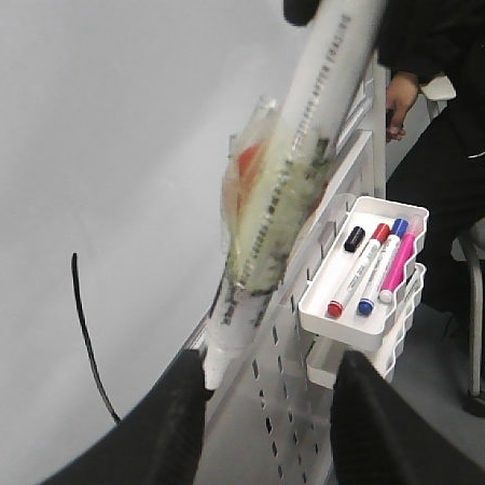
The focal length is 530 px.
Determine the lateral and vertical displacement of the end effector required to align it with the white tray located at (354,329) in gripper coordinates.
right by 8.4 cm / down by 18.5 cm
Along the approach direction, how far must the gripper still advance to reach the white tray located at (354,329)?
34.1 cm
